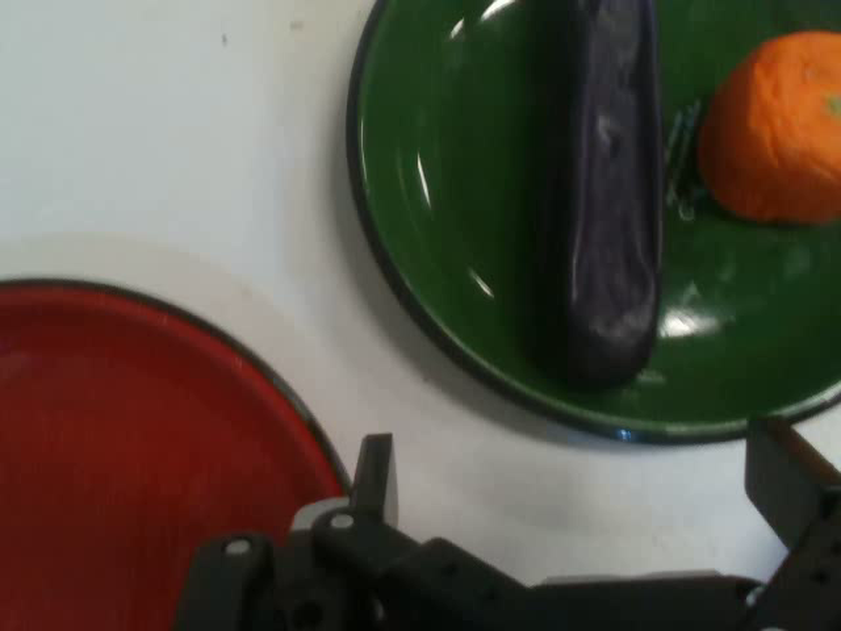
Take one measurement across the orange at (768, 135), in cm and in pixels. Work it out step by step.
Real size: about 6.3 cm
Opposite edges: (768, 41), (768, 221)
Size in the image = 221 - 41 = 180 px
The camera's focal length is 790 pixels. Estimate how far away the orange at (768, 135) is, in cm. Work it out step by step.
Depth = focal length * real size / size in the image = 790 * 6.3 / 180 = 27.6 cm
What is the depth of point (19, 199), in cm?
31.4
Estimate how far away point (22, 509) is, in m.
0.286
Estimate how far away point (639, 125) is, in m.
0.271
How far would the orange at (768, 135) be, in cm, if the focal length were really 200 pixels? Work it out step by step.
Depth = focal length * real size / size in the image = 200 * 6.3 / 180 = 7.0 cm
